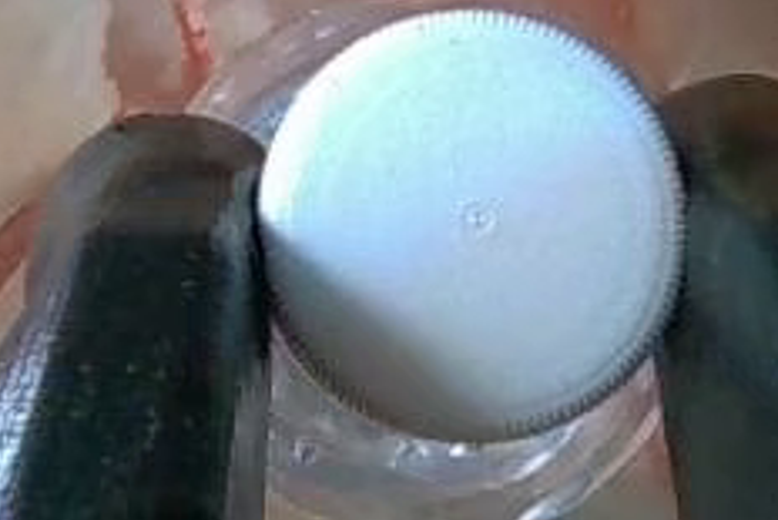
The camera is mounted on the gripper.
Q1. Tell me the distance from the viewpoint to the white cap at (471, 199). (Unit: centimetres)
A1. About 8.7 centimetres from the camera.

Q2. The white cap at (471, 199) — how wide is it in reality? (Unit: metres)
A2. roughly 0.026 metres

